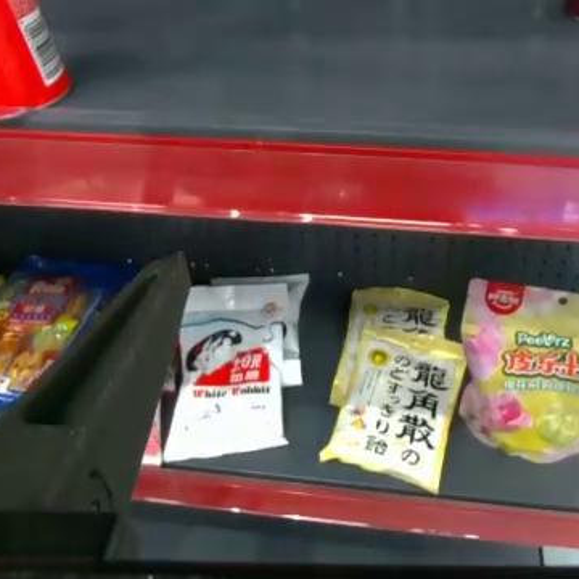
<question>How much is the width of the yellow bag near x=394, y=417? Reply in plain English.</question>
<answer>Roughly 4.8 inches.</answer>
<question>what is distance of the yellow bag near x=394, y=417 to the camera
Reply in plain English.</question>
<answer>Approximately 24.0 inches.</answer>
